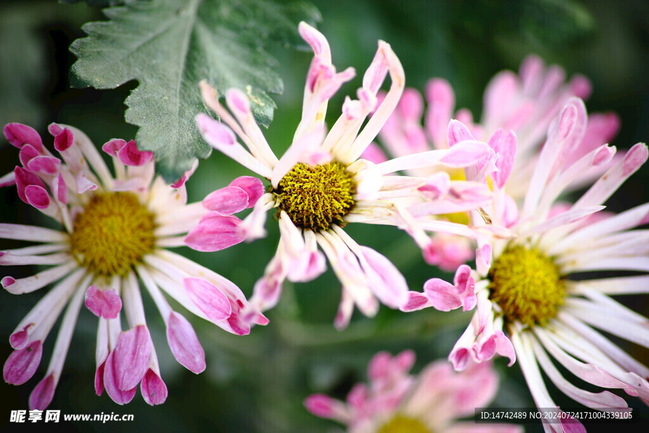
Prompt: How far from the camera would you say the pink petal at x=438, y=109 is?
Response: approx. 184 mm

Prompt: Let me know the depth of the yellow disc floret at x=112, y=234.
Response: approx. 134 mm

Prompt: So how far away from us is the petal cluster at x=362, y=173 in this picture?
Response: approx. 127 mm

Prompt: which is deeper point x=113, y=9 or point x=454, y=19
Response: point x=454, y=19

